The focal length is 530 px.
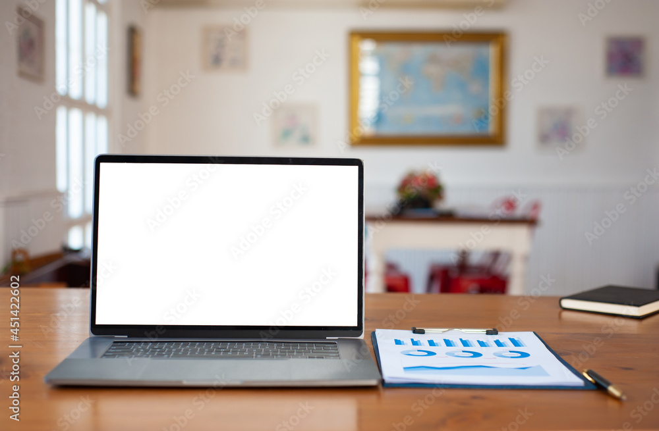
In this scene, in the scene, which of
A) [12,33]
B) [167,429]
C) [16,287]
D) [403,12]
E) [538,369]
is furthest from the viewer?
[403,12]

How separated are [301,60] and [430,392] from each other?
449 cm

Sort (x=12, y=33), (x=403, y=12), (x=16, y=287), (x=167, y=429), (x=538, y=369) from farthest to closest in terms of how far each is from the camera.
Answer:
(x=403, y=12), (x=12, y=33), (x=16, y=287), (x=538, y=369), (x=167, y=429)

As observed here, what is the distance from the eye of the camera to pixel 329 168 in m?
0.85

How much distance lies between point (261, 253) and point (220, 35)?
14.4 ft

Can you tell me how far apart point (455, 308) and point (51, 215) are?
8.33 feet

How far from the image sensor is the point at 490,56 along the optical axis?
4766mm

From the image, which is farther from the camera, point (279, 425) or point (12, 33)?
point (12, 33)

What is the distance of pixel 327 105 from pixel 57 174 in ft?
8.17

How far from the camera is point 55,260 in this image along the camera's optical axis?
9.04 feet

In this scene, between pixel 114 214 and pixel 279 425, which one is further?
pixel 114 214

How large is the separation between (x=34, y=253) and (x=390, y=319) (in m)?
2.37

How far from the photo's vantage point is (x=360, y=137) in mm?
4816

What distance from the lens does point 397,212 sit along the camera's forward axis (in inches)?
131

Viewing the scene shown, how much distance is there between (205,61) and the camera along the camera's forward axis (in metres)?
4.84

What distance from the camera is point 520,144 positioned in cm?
482

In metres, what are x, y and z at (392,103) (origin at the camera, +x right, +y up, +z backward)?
(0.57, 1.01, -4.80)

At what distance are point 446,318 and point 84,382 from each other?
641 mm

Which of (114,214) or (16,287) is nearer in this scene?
(114,214)

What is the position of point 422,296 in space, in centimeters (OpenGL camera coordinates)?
(21, -18, -121)

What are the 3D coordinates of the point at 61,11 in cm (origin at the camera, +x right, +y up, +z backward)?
(-150, 115, -298)

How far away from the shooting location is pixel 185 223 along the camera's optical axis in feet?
2.73

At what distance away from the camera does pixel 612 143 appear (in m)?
4.84
